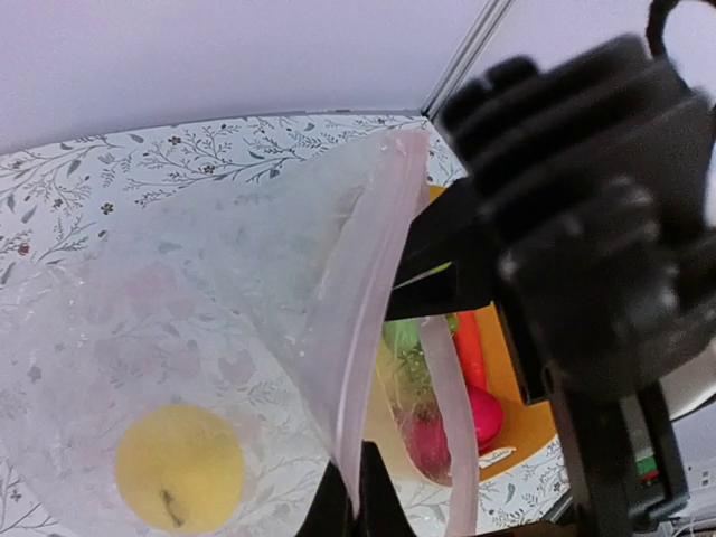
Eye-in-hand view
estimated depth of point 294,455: 0.339 m
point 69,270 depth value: 0.340 m
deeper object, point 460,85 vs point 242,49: point 460,85
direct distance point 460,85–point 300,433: 0.700 m
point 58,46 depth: 0.310 m
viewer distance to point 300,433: 0.353 m
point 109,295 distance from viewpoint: 0.347 m
